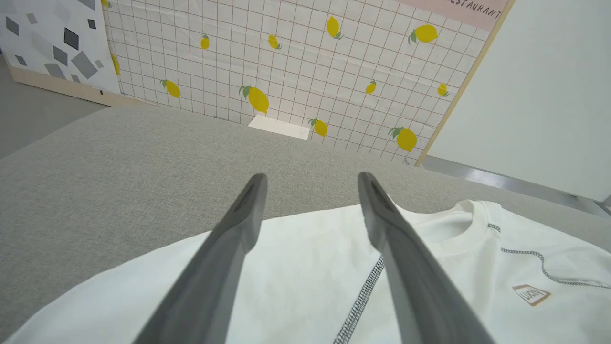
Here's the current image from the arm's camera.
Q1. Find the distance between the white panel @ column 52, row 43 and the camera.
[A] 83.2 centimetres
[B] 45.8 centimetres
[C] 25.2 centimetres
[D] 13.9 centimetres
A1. A

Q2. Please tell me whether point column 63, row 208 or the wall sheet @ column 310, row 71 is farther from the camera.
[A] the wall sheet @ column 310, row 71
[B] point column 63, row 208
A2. A

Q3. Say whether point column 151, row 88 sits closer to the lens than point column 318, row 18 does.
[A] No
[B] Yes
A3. A

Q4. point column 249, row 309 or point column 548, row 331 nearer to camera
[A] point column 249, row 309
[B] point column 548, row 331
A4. A

